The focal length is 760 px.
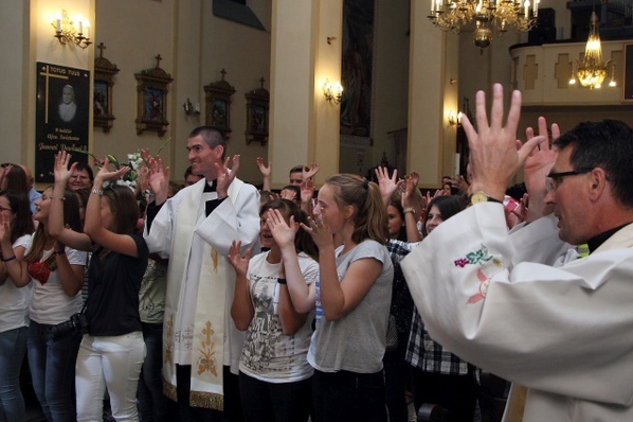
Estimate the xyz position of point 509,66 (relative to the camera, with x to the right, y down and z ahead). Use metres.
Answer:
(4.84, -3.62, 19.04)

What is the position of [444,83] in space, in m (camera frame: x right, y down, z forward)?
(2.67, -2.67, 15.96)

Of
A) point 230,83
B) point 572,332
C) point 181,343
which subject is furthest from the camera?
point 230,83

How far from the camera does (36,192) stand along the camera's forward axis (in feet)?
25.4

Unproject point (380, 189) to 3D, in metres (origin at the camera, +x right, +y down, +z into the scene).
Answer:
(0.37, -0.13, 4.42)

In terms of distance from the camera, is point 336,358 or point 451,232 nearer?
point 451,232

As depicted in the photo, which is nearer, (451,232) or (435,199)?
(451,232)

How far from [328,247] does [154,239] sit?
1.64 metres

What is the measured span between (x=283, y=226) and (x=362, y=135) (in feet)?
52.7

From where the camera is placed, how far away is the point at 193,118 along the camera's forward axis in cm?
1480

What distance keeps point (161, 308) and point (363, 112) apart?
579 inches

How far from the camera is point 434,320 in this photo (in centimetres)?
190

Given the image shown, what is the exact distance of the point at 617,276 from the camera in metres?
1.73

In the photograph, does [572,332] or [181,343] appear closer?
[572,332]

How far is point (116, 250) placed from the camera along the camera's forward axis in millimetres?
4284

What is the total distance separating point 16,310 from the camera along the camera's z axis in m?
5.04

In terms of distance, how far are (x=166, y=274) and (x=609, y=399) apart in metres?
3.82

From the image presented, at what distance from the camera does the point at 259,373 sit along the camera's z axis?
3.76 meters

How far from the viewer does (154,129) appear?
14.0 metres

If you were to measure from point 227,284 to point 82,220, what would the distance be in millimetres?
1202

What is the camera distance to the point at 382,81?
20397mm

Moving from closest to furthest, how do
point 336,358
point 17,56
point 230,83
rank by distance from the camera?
point 336,358 → point 17,56 → point 230,83

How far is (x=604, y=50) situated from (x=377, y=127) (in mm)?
5987
